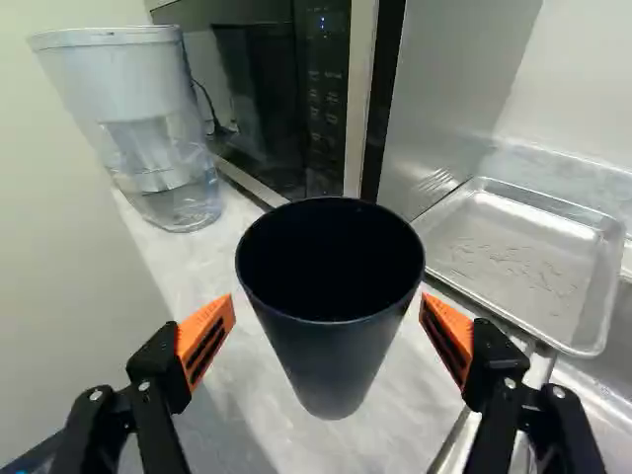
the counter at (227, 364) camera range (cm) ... 24
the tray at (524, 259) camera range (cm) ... 33
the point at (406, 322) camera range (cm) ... 27
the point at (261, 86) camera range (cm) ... 27
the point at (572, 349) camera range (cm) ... 21
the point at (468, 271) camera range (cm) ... 32
